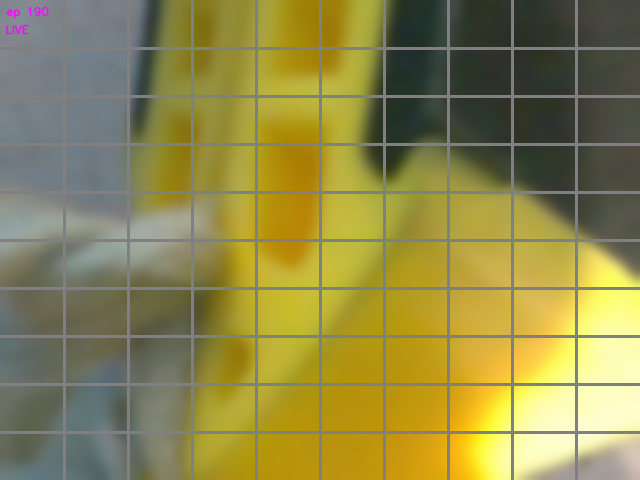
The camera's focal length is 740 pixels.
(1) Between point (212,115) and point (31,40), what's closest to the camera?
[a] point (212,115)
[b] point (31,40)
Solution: [a] point (212,115)
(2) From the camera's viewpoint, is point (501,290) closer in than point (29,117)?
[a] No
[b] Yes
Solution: [b] Yes
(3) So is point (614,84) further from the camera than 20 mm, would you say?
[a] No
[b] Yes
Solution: [b] Yes
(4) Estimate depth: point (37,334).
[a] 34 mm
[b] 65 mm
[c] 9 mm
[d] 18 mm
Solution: [b] 65 mm
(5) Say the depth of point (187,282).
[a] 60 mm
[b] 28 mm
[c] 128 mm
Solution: [a] 60 mm
